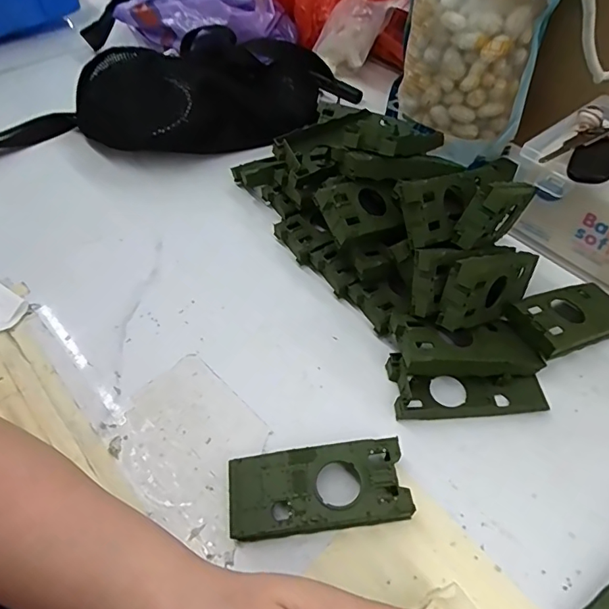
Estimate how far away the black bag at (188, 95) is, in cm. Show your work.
Opposite edges: (76, 95), (318, 95)
True span ≈ 27.6 cm
Span in pixels = 318 − 76 = 242 px
Focal length ≈ 470 px
Depth = focal length × true span / span in pixels = 470 × 27.6 / 242 = 53.6 cm
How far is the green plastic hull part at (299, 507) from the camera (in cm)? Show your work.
Opposite edges: (229, 516), (410, 491)
True span ≈ 10.9 cm
Span in pixels = √((410 − 229)² + (516 − 491)²) = 183 px
Depth = focal length × true span / span in pixels = 470 × 10.9 / 183 = 28.0 cm
